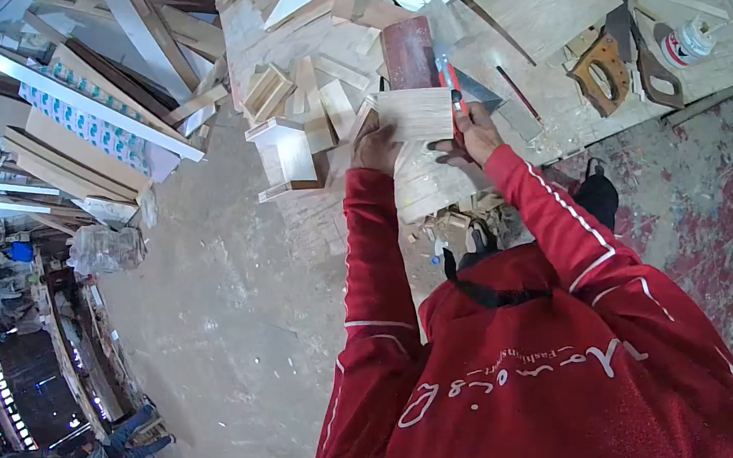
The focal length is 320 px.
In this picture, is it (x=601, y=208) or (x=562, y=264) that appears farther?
(x=601, y=208)

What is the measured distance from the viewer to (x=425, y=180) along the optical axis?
58.7cm

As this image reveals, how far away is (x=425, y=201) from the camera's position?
598 millimetres

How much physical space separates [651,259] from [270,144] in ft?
4.640

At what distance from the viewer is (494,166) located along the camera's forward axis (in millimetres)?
404

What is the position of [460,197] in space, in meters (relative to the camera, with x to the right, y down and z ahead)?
(0.172, -0.060, 0.569)

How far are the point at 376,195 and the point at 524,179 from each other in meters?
0.197

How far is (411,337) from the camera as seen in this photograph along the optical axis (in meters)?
0.393

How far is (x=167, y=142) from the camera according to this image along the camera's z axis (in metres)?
1.856

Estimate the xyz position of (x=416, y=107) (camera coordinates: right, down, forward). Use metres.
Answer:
(0.073, -0.190, 0.465)

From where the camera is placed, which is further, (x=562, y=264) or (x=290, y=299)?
(x=290, y=299)

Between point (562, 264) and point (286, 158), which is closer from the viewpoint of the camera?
point (562, 264)

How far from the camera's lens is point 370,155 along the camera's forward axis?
431 mm

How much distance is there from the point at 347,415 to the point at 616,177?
1.222 metres

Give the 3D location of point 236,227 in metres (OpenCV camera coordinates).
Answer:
(-0.766, -0.013, 1.756)

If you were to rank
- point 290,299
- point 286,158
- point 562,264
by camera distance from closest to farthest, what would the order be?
point 562,264, point 286,158, point 290,299

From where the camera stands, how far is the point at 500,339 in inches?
11.17

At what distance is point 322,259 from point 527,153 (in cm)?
46.4

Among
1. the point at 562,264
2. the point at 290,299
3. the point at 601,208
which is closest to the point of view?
the point at 562,264

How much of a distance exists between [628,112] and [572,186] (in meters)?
0.616

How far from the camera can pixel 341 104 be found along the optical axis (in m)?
0.597

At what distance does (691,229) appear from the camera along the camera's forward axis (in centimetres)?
80.1

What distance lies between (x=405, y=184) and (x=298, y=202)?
0.244 meters
